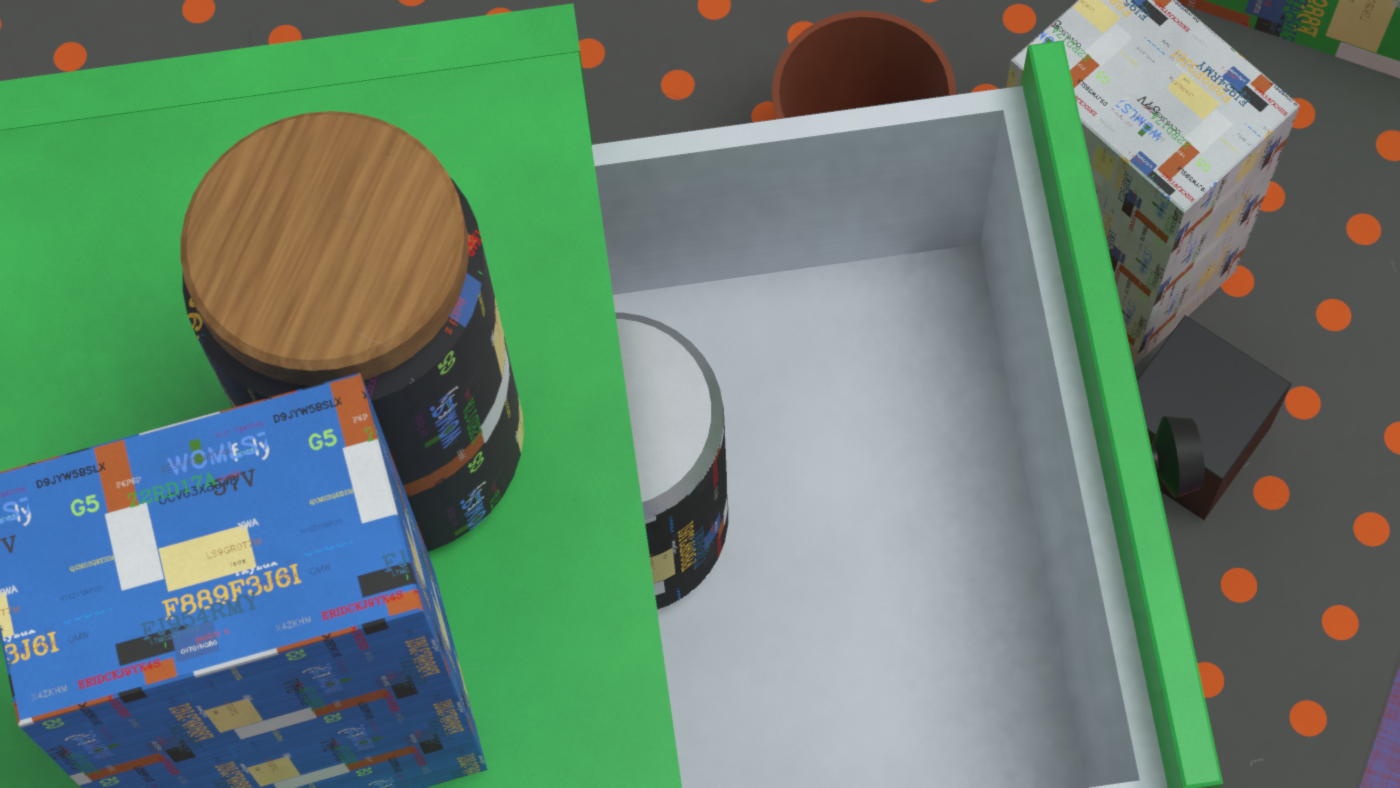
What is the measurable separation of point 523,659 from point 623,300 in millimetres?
240

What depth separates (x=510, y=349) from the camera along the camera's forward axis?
850 millimetres

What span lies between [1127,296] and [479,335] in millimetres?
486

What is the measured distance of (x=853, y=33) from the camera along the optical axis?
117.8 centimetres

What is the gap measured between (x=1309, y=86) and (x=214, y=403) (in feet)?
1.99

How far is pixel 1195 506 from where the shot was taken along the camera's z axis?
1167 millimetres

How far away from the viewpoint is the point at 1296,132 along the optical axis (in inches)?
48.85

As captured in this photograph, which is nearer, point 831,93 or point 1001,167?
point 1001,167

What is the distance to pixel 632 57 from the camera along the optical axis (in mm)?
1263

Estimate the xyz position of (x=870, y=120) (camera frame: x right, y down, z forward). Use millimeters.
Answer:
(58, -93, 927)

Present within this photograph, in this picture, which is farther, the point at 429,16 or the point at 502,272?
the point at 429,16

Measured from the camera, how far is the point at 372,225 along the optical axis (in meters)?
0.70

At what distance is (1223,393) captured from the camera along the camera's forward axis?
113.9 centimetres

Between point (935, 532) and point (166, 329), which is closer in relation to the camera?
point (166, 329)

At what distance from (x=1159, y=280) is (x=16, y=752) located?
518 millimetres

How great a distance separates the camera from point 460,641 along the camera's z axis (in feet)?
2.68

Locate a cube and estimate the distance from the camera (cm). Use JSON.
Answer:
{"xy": [1215, 402], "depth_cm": 113.8}

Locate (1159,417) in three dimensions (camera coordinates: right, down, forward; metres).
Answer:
(0.191, 0.010, 1.136)
